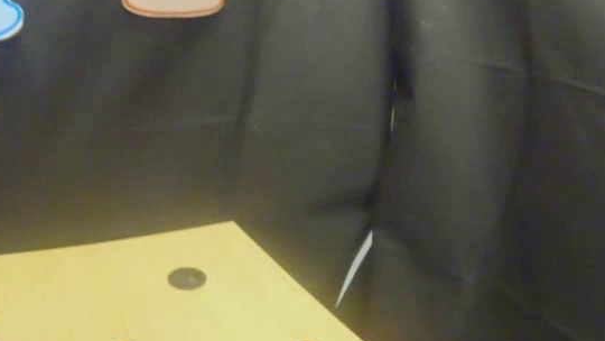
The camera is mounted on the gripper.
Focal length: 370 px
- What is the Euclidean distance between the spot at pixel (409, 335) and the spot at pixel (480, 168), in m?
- 0.359 meters
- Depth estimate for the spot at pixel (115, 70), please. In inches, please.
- 17.3 inches
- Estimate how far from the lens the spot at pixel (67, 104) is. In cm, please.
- 40.8 centimeters
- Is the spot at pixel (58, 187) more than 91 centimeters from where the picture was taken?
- No
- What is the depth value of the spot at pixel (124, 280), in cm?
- 39.8 centimeters
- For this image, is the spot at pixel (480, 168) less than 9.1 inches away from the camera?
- No
